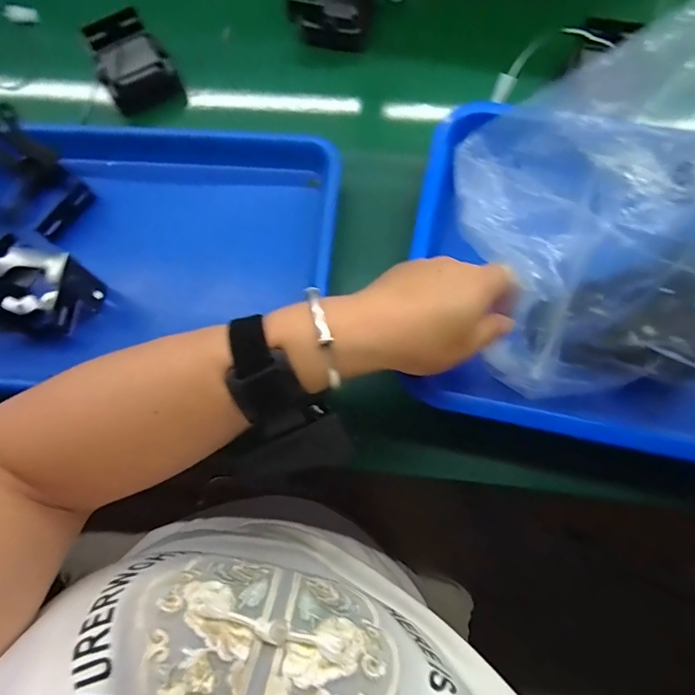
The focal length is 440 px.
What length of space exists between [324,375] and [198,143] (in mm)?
299

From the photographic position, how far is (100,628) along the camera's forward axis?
7.63 inches

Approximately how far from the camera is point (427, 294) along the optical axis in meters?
0.244

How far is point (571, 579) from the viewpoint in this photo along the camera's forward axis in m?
0.802

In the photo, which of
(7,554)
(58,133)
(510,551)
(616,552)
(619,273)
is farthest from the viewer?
(510,551)

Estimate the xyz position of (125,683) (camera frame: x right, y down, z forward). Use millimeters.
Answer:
(-90, 136, 179)

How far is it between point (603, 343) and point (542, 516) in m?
0.671

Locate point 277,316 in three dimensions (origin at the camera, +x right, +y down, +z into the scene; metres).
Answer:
(-0.038, -0.017, 0.243)

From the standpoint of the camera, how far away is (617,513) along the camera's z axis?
2.658 ft

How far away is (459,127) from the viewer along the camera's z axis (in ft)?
1.179

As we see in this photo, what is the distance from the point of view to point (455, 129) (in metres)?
0.360

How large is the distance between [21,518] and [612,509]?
90.7 cm

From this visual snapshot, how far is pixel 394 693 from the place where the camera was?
21.4 centimetres

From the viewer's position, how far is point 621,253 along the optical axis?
0.349m

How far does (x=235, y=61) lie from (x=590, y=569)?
958mm

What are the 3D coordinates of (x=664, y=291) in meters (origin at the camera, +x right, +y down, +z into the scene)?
(0.225, -0.039, 0.314)

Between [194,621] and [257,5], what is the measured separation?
545mm

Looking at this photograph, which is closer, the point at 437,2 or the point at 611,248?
the point at 611,248

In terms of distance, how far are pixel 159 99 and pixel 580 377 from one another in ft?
1.567

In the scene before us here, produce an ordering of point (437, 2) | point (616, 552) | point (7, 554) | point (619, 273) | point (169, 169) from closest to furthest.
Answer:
point (7, 554) → point (619, 273) → point (169, 169) → point (437, 2) → point (616, 552)

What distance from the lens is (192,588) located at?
23.2cm

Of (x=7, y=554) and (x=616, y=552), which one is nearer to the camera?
(x=7, y=554)
